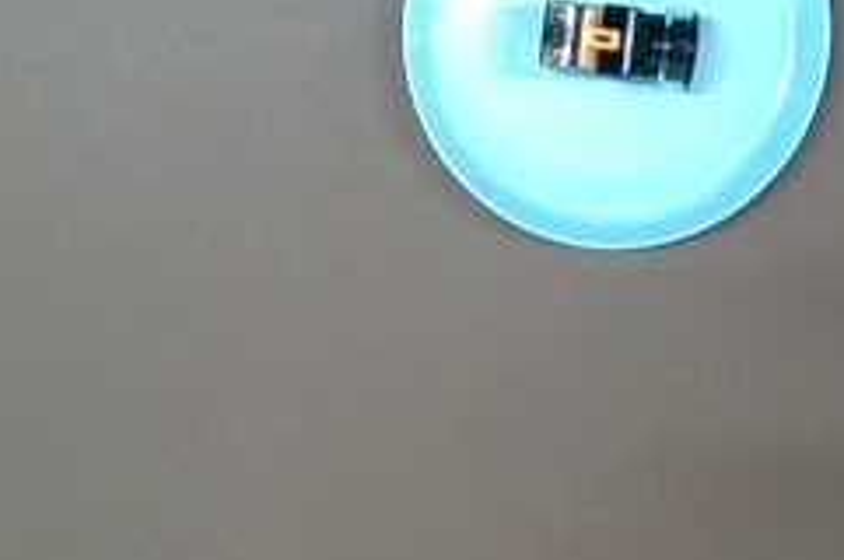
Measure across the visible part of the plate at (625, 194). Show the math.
Physical span ≈ 18.8 cm
Edge pixels: (400, 33), (831, 33)
Span in the image = 831 − 400 = 431 px
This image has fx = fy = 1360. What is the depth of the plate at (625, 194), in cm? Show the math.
Depth = focal length × physical span ÷ span in the image = 1360 × 18.8 ÷ 431 = 59.3 cm
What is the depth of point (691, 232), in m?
0.601
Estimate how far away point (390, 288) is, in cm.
62.9
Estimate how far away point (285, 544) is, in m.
0.651
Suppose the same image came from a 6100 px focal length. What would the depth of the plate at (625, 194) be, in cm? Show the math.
Depth = focal length × physical span ÷ span in the image = 6100 × 18.8 ÷ 431 = 266.1 cm
